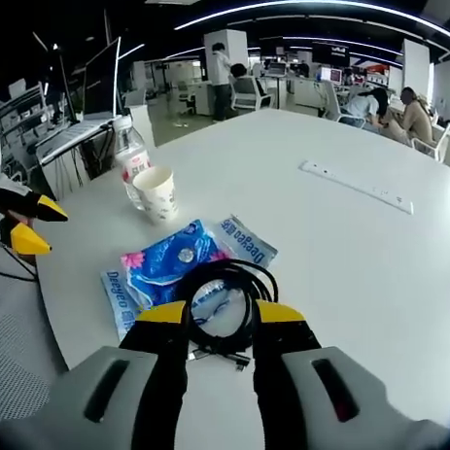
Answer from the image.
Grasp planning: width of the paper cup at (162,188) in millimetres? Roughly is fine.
54
